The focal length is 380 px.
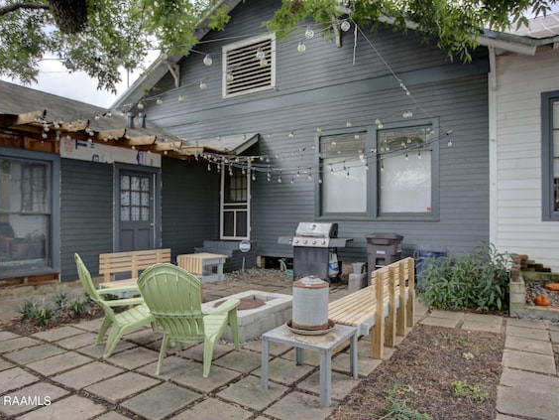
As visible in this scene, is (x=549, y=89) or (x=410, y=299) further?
(x=549, y=89)

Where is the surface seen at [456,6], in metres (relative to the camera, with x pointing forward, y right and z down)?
(5.30, 2.46, -2.82)

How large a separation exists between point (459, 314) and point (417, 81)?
4036 mm

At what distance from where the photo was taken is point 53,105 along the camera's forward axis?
7.12 meters

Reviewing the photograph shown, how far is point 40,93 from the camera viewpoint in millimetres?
7497

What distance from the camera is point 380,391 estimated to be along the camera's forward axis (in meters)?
2.65

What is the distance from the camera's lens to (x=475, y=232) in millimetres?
6152

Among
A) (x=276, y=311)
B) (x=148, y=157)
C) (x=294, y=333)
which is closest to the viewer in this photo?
(x=294, y=333)

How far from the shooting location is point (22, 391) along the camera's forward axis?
2.66 m

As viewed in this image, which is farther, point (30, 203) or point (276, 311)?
point (30, 203)

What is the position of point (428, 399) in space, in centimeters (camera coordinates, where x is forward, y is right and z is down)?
(255, 100, 126)

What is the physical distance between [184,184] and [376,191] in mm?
4041

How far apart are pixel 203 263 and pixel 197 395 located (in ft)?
13.7

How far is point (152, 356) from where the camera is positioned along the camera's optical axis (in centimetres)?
333

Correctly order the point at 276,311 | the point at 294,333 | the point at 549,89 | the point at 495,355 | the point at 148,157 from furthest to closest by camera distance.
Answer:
the point at 148,157, the point at 549,89, the point at 276,311, the point at 495,355, the point at 294,333

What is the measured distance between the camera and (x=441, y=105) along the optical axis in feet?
21.2

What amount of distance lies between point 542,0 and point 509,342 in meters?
3.44

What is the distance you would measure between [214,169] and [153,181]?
1.72m

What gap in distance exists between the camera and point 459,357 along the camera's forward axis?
10.9ft

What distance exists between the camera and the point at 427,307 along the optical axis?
515cm

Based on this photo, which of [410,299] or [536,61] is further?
[536,61]

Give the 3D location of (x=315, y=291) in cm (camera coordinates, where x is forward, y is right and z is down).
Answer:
(263, 25, 56)

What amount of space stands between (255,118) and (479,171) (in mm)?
4725
